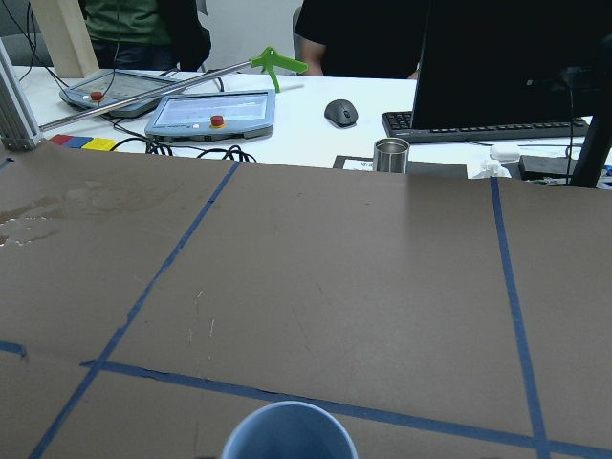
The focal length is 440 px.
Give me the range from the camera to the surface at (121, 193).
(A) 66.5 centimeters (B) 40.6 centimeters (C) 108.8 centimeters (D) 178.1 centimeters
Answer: A
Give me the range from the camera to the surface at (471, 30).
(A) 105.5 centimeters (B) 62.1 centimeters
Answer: B
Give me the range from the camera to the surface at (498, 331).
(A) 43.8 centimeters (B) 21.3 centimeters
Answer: A
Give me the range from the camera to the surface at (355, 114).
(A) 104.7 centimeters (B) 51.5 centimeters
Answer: A
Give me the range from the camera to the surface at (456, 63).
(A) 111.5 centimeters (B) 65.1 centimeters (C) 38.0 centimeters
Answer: B
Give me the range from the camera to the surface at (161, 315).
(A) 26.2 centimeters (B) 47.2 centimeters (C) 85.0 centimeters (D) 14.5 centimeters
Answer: B
